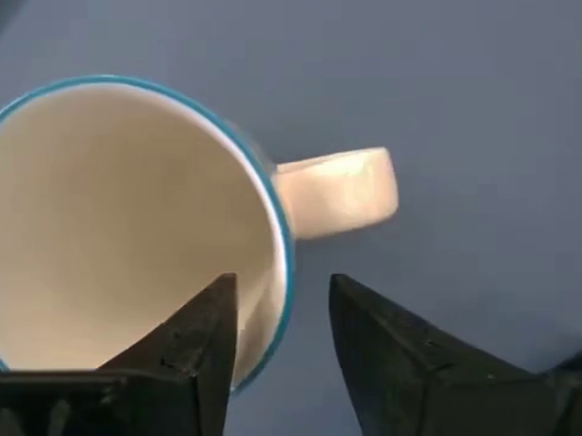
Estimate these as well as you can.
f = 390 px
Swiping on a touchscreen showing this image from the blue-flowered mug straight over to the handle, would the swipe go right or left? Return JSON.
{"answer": "right"}
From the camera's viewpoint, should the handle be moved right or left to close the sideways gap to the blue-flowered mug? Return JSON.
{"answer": "left"}
